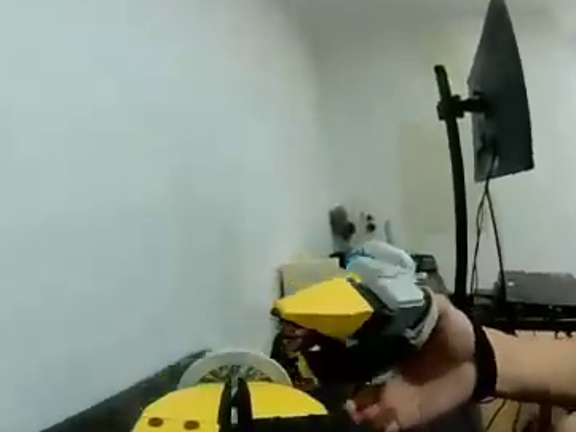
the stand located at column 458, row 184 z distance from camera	82 centimeters
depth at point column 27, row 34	43 centimeters
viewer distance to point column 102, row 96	62 centimeters
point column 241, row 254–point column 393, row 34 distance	207 centimeters
